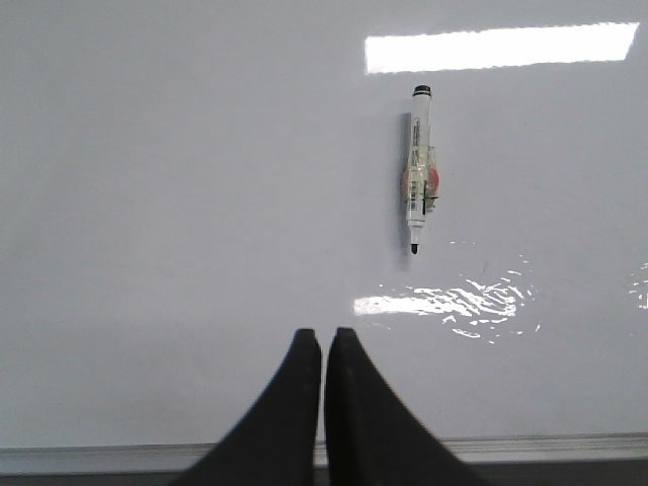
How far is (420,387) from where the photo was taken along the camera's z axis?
0.390 m

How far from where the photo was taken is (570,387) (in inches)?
15.43

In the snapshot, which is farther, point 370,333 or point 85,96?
point 85,96

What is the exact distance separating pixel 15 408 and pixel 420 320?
0.319 m

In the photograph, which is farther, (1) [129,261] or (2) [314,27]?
(2) [314,27]

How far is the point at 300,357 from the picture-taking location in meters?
0.097

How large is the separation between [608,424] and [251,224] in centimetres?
31.9

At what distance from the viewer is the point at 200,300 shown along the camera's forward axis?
40.0cm

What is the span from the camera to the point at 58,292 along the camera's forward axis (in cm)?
40.1

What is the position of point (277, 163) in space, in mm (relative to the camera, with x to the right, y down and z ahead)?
(-40, -50, 423)

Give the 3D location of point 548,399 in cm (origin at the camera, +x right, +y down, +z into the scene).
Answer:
(17.3, 13.7, 39.0)

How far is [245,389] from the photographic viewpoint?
38.8 cm

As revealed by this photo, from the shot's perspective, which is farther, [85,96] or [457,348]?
[85,96]

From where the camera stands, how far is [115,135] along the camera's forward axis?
0.428m

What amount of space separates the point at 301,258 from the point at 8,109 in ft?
0.926

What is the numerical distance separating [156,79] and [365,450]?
16.88 inches

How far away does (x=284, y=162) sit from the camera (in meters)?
0.423

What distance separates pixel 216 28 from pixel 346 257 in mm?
235

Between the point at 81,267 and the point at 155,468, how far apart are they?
0.165 meters

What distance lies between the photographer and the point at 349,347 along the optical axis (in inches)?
4.05

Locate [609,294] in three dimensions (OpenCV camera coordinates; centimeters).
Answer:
(22.8, 5.7, 40.5)
